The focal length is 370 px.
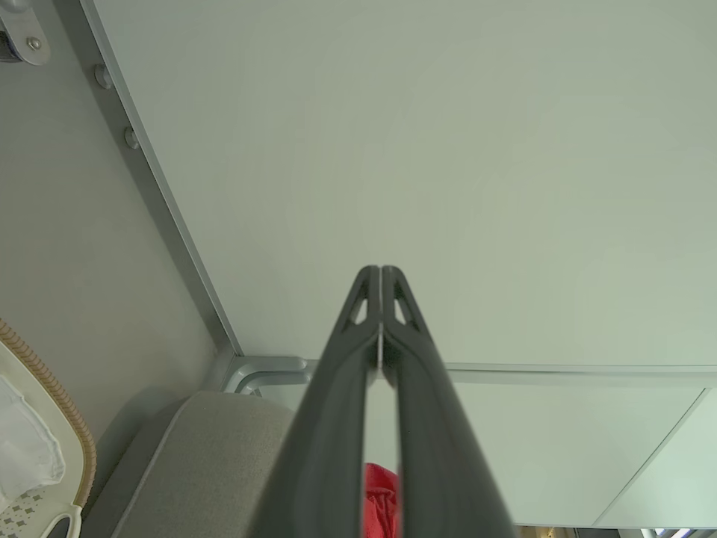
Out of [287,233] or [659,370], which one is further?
[659,370]

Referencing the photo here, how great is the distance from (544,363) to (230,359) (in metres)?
0.815

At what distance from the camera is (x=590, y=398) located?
0.871m

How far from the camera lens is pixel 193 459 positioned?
56.2 cm

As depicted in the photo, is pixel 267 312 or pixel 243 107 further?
pixel 267 312

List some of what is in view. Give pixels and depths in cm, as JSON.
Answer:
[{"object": "clothing", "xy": [380, 498], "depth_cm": 59.9}]

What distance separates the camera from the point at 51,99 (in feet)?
1.672

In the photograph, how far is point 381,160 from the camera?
57.5 centimetres

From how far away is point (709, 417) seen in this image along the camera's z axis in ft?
2.843

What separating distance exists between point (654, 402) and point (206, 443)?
1.007 metres

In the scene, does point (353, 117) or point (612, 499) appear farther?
point (612, 499)

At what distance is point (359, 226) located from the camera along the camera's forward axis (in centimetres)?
66.0

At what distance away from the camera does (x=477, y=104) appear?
0.500m

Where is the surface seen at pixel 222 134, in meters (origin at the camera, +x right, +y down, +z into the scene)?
(-0.218, -0.217, 0.578)

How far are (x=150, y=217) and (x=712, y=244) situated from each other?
1.026 m

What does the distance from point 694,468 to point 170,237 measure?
62.12 inches

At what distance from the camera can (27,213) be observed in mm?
483

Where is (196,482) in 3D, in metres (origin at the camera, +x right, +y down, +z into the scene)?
(-0.235, 0.310, 0.534)
